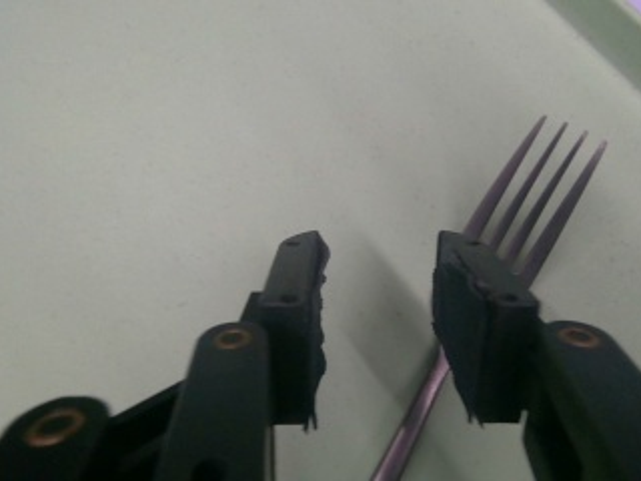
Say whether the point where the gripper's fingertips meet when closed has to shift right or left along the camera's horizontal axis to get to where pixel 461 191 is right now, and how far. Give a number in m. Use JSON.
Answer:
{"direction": "right", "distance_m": 0.029}

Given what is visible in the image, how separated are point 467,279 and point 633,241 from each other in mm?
77

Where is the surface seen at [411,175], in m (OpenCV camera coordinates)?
(0.029, -0.020, 0.135)

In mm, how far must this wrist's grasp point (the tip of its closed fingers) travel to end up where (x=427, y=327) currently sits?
28

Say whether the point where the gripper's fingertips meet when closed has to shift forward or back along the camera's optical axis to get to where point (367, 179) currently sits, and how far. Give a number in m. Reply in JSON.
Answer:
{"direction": "forward", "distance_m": 0.025}

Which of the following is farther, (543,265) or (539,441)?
(543,265)

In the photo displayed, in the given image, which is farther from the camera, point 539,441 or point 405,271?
point 405,271

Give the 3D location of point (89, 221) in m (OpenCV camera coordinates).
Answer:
(-0.076, -0.006, 0.147)

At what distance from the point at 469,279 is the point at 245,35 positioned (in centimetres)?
12.3

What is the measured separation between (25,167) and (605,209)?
7.45 inches

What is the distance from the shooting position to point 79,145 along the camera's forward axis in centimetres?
15.3

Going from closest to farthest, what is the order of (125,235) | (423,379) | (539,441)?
1. (539,441)
2. (423,379)
3. (125,235)

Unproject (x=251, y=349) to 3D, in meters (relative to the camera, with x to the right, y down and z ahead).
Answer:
(-0.010, 0.017, 0.066)

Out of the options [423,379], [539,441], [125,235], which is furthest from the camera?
[125,235]

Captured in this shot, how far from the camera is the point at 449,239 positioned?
93 mm

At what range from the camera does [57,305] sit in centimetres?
14.2

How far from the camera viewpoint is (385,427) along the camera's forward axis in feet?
0.40

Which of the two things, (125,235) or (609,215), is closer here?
(609,215)

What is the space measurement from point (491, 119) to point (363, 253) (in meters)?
0.06

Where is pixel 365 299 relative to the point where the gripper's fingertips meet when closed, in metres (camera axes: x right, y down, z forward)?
(0.000, 0.011, 0.017)

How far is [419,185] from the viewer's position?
13.4 cm

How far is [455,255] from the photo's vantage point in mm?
86

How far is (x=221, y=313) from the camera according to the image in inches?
5.28

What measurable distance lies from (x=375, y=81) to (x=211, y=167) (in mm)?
61

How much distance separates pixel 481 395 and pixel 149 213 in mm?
115

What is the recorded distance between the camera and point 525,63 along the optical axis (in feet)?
0.45

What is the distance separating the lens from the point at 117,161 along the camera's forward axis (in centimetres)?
15.0
